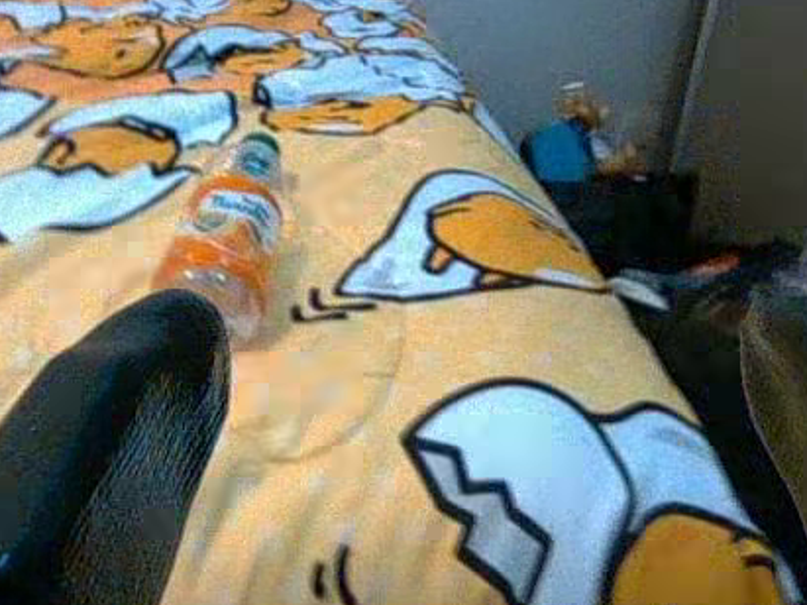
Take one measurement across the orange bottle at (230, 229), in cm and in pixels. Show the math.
True span: about 4.9 cm
Edges: (185, 210), (273, 248)
Apparent span = sqrt((273 - 185)^2 + (248 - 210)^2) = 96 px
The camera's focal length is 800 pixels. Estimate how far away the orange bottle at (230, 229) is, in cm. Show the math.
Distance from the camera = focal length * true span / apparent span = 800 * 4.9 / 96 = 40.8 cm
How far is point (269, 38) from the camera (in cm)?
85.8
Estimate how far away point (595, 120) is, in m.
1.416
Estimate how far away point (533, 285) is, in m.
0.447
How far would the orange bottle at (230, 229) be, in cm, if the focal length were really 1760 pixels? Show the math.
Distance from the camera = focal length * true span / apparent span = 1760 * 4.9 / 96 = 89.8 cm
